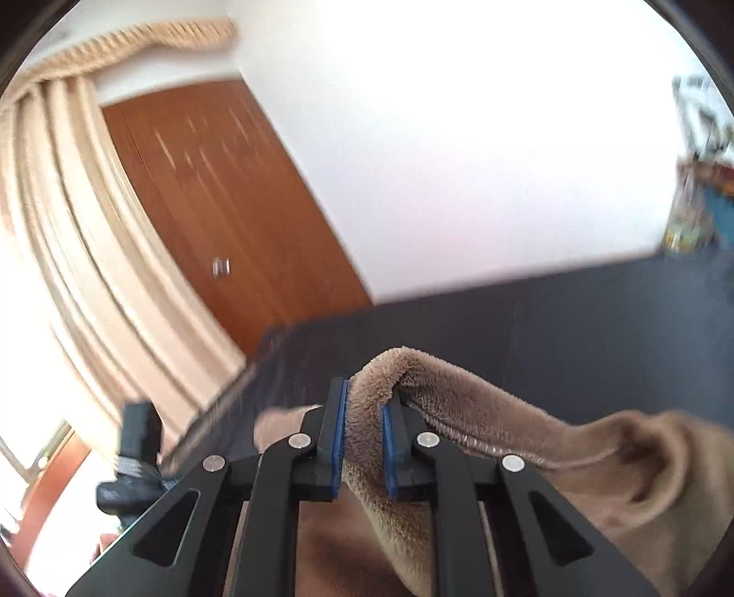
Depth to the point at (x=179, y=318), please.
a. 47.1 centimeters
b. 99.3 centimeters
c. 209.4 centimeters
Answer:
b
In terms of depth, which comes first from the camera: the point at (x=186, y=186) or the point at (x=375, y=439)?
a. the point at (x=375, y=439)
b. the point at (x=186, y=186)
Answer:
a
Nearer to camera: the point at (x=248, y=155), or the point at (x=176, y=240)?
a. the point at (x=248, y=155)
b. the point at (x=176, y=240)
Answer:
b
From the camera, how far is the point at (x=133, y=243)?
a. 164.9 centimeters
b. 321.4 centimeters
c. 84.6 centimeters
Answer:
c
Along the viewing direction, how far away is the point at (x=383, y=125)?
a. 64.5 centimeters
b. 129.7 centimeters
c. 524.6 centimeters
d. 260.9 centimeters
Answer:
b
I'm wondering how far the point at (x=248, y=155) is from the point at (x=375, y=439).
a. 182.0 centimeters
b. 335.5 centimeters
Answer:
a
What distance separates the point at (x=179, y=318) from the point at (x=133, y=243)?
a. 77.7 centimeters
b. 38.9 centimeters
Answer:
b
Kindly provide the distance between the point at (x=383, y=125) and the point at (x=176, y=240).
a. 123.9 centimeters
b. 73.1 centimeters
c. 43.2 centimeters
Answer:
a
